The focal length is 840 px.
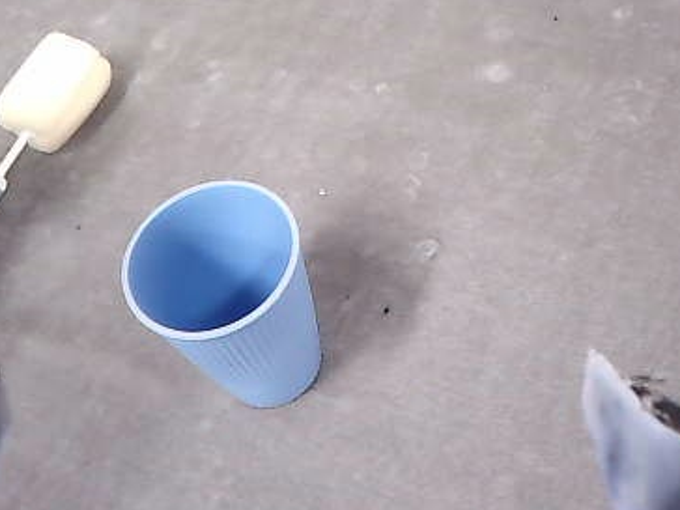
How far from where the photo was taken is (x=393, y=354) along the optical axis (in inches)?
17.51

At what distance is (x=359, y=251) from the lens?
1.588ft

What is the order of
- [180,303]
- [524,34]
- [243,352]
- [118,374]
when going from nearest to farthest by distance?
[243,352], [180,303], [118,374], [524,34]

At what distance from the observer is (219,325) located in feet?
1.46

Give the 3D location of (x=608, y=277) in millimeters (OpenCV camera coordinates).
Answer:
(138, 11, 443)

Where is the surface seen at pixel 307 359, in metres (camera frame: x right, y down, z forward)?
(-0.016, 0.052, 0.423)

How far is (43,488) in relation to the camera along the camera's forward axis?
443mm

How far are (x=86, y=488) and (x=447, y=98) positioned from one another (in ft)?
1.03

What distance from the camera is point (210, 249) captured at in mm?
416

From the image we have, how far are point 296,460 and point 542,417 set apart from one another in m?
0.12

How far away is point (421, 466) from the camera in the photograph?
1.344 feet

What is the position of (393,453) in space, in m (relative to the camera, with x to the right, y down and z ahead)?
(0.026, 0.097, 0.416)

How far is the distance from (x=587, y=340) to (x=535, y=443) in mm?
60

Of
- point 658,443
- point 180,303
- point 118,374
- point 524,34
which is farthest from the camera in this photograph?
point 524,34

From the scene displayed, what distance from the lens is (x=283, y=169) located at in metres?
0.53

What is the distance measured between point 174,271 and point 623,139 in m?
0.27

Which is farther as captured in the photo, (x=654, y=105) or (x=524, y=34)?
(x=524, y=34)

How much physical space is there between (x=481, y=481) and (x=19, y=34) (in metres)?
0.50

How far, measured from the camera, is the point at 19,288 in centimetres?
51.9

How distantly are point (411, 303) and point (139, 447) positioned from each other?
16.4cm

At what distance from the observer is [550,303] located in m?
0.44

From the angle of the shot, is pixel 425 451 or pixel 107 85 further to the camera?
pixel 107 85

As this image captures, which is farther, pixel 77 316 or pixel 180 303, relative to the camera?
pixel 77 316
